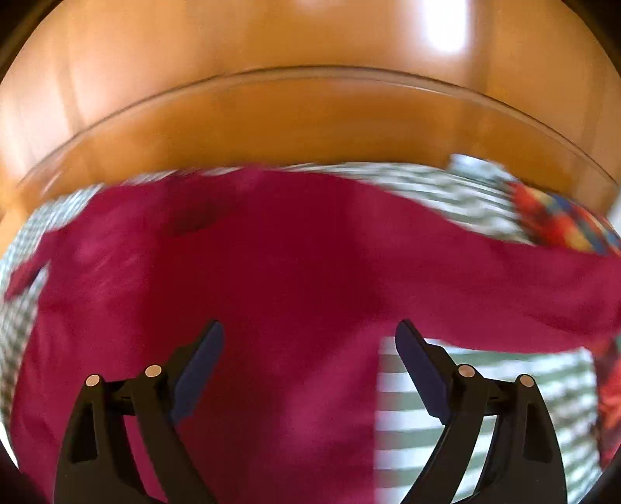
depth check: the point at (332, 438) vs the point at (302, 248), which is farther
Reply in plain English.

Out of the point at (332, 438) and the point at (302, 248), the one further from the camera is the point at (302, 248).

Depth reading at the point at (344, 131)? Reply in plain English.

The picture puts the point at (344, 131) at a depth of 34.6 centimetres.

How far is it from the point at (302, 248) over to the point at (332, 438)? Reply in plain English.

Going straight from the point at (302, 248) to the point at (332, 438) covers 14.3 centimetres.

between the point at (491, 316) and the point at (242, 69) which is further from camera
Reply in plain English.

Measured from the camera, the farther of the point at (491, 316) and the point at (242, 69) is the point at (242, 69).

How far away does the point at (366, 229) sit from the point where this was shot? Reply in plain English.

The distance from the camera to the point at (366, 229) is 20.3 centimetres.

